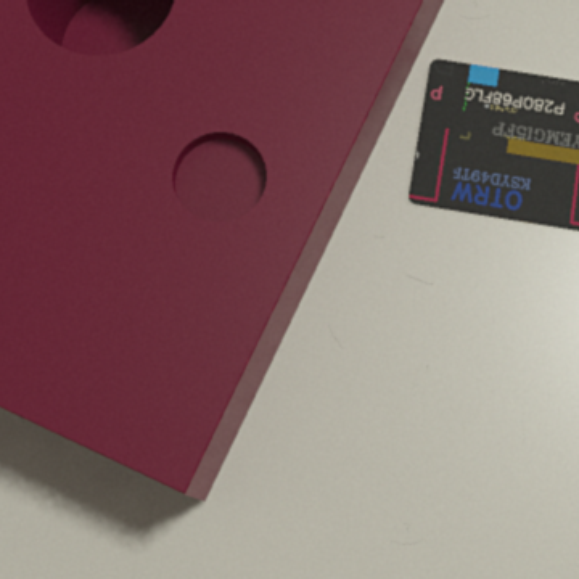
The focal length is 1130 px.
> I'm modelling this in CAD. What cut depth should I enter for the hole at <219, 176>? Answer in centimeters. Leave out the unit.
0.6
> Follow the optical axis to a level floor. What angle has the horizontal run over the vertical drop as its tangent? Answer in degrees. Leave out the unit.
13
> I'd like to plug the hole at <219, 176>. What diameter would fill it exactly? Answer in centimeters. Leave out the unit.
2.8
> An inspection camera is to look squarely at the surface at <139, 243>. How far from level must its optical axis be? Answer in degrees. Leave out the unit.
90
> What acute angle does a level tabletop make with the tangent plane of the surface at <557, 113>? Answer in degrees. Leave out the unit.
0
